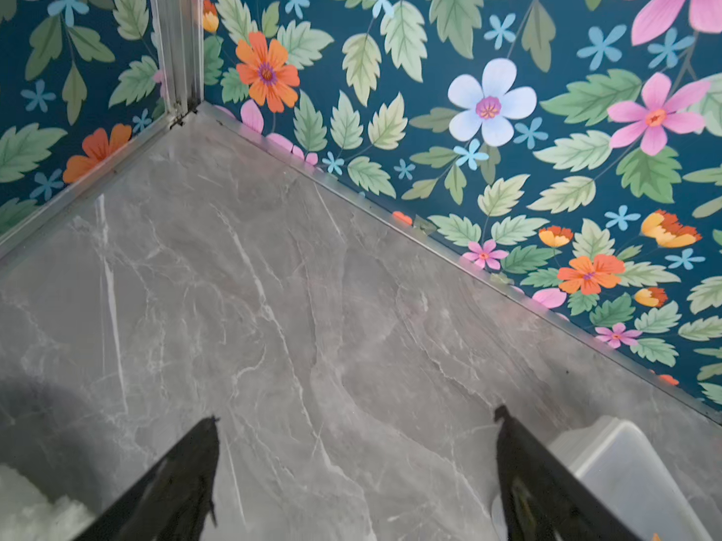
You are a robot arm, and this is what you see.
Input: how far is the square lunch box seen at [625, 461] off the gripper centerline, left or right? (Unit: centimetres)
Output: right: 27.2 cm
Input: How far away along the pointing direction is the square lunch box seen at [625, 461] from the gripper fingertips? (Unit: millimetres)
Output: 149 mm
